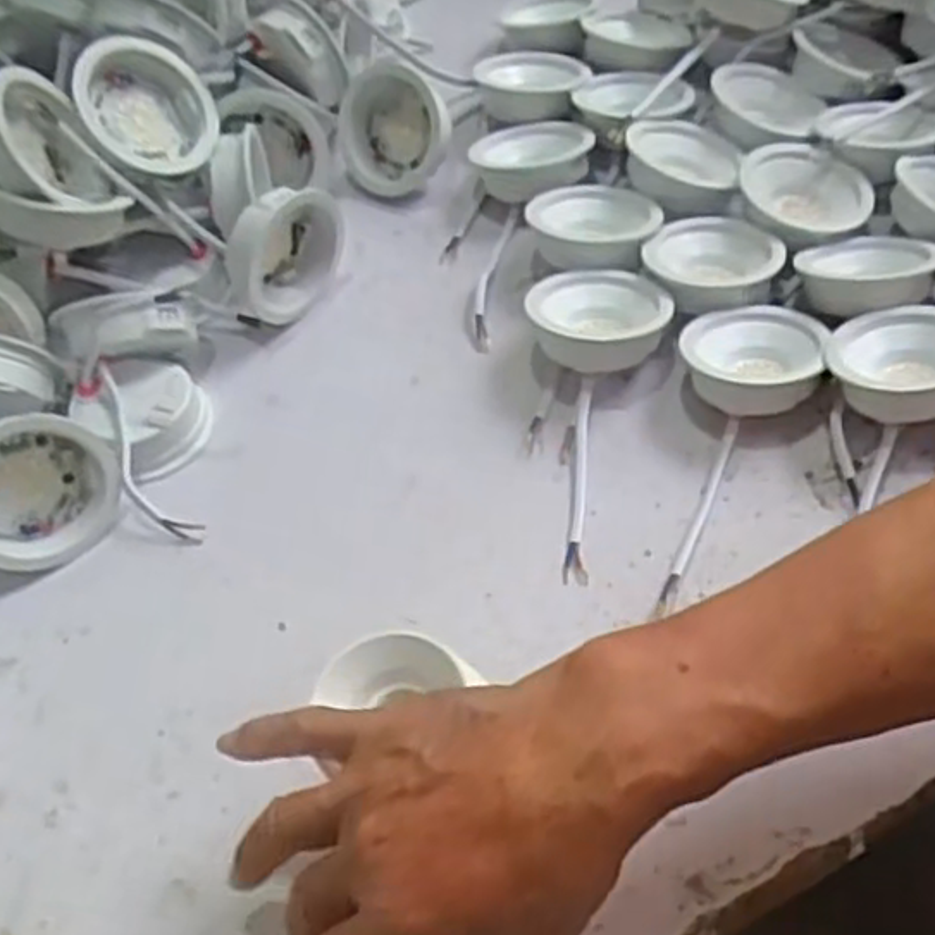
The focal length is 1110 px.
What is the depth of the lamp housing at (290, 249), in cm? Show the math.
Endpoints: (282, 188), (282, 329)
Actual size ≈ 7.4 cm
Size in pixels = 329 - 188 = 141 px
Distance from the camera = focal length · actual size / size in pixels = 1110 · 7.4 / 141 = 58.3 cm
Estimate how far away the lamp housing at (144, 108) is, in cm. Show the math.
Endpoints: (74, 108), (216, 108)
Actual size ≈ 7.5 cm
Size in pixels = 216 - 74 = 142 px
Distance from the camera = focal length · actual size / size in pixels = 1110 · 7.5 / 142 = 58.6 cm
